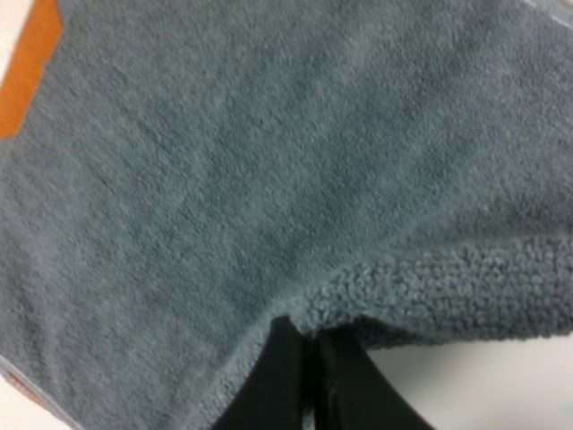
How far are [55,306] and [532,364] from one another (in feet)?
0.761

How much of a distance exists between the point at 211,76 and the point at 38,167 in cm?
10.3

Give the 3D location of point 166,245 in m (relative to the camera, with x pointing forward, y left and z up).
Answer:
(0.256, 0.056, -0.013)

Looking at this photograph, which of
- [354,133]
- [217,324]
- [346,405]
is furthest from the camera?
[217,324]

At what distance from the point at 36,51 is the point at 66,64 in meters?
0.017

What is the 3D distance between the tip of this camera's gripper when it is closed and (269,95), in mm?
136

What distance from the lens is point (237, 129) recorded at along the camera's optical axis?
23.4cm

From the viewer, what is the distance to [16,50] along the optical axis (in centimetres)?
25.6

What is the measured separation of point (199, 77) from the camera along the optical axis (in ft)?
0.767

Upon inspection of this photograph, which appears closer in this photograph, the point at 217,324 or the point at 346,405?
the point at 346,405

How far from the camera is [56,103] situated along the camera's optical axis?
10.09 inches

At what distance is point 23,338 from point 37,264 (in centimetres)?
4.3

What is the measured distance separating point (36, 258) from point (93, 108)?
86 mm

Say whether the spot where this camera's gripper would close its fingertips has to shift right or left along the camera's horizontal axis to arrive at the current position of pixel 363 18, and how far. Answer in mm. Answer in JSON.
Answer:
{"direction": "right", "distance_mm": 26}

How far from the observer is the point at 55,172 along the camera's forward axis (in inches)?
10.41

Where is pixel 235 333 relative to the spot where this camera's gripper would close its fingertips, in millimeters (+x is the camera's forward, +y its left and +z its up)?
(137, 28, -24)

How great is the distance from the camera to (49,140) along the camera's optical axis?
10.29 inches

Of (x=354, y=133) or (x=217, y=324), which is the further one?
(x=217, y=324)

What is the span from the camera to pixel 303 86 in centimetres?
22.4

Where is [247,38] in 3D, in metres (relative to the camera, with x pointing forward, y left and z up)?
(0.225, 0.015, 0.074)

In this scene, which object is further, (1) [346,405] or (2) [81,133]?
(2) [81,133]

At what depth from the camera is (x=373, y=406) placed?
0.082 meters

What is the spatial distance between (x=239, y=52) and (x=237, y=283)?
0.102 meters

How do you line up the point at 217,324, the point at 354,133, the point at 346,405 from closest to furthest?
the point at 346,405, the point at 354,133, the point at 217,324

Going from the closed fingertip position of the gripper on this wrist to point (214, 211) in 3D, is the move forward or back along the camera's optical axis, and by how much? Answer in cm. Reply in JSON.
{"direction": "forward", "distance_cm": 12.5}

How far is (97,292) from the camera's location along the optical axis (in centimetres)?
27.3

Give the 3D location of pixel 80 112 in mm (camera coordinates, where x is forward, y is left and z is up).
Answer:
(253, 95, 49)
